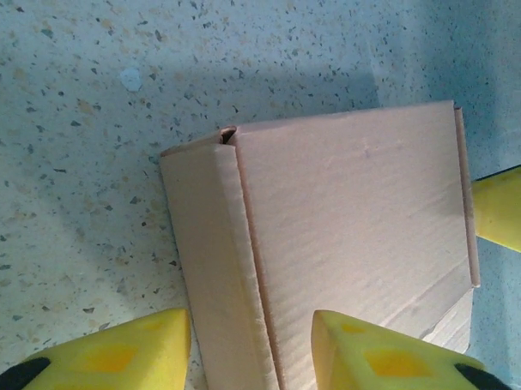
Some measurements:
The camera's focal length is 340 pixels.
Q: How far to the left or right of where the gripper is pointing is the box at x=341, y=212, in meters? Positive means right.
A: +0.031
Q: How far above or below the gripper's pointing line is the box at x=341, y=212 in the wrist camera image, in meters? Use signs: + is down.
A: -0.019
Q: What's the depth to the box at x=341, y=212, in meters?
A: 0.114
